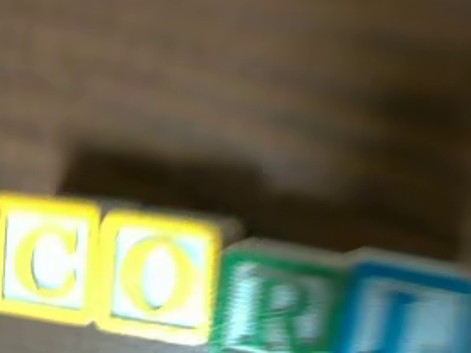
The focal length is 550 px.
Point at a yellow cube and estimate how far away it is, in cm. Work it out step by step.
Location: (43, 253)
Endpoints: (41, 317), (47, 199)
Span in pixels = √((47 − 41)² + (317 − 199)²) = 118 px
Actual span ≈ 3.0 cm
Distance from the camera = focal length × actual span ÷ span in pixels = 550 × 3.0 ÷ 118 = 14.0 cm
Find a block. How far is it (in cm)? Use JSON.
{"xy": [407, 340], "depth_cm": 12.4}
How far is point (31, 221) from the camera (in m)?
0.14
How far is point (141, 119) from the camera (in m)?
0.16
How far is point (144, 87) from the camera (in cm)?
15.9
